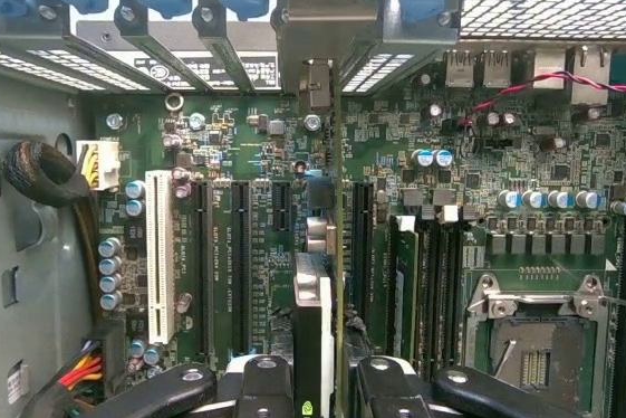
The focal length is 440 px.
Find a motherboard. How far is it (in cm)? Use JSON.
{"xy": [483, 216], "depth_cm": 22.7}
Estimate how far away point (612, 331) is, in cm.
23.3
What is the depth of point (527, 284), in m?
0.230
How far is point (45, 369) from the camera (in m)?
0.192
